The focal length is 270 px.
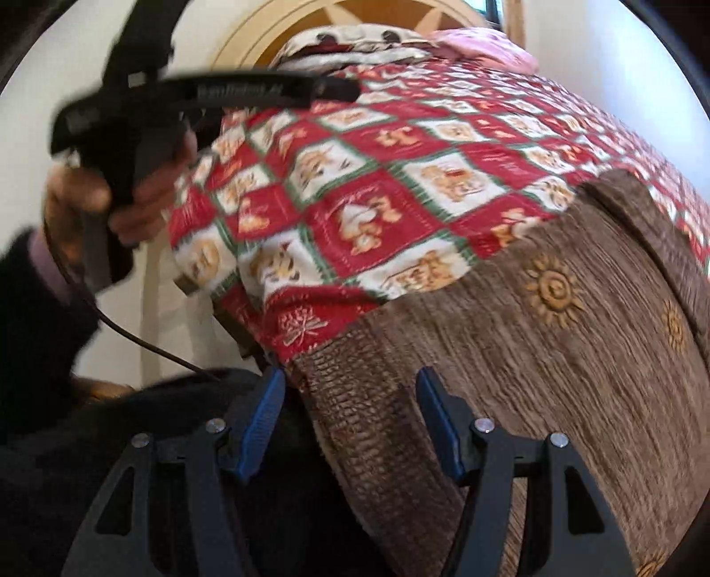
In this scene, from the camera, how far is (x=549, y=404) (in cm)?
12.7

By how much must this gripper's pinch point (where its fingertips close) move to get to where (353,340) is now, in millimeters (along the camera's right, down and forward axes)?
(2, -13, 36)

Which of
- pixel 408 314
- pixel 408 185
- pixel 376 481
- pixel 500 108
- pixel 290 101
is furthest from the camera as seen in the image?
pixel 500 108

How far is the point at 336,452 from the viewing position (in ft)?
0.42

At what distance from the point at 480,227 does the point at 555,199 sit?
0.11m

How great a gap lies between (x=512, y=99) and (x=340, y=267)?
65.3 centimetres

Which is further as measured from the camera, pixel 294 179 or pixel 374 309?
pixel 294 179

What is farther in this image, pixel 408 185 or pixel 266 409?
pixel 408 185

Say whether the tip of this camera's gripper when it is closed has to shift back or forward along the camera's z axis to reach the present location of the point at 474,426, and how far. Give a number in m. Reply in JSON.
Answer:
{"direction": "back", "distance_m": 0.057}

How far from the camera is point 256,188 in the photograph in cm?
29.3

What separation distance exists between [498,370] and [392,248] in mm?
116

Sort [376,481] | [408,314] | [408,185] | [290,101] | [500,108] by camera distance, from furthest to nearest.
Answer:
[500,108] → [408,185] → [408,314] → [376,481] → [290,101]

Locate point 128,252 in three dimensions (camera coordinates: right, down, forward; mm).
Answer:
(-123, -28, 115)

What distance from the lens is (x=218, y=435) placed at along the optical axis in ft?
0.23

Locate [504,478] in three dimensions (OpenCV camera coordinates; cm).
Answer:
(4.0, 4.5, 5.0)

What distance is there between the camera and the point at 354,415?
139 mm

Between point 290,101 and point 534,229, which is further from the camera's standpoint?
point 534,229

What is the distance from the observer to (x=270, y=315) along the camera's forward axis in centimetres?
18.6

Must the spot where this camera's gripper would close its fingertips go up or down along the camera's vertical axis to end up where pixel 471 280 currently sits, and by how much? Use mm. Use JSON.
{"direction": "up", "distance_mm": 52}

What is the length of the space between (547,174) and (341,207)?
0.26 meters

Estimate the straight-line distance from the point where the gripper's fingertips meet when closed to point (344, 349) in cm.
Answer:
3.4

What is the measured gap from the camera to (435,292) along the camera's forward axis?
0.588 ft

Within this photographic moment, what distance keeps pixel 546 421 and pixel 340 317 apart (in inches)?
5.93

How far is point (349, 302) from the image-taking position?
0.18 meters

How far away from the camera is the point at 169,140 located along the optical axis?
0.09 metres

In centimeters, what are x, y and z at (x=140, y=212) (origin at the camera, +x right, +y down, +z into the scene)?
(-10.4, -4.5, 10.2)

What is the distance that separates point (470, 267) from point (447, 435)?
14.2cm
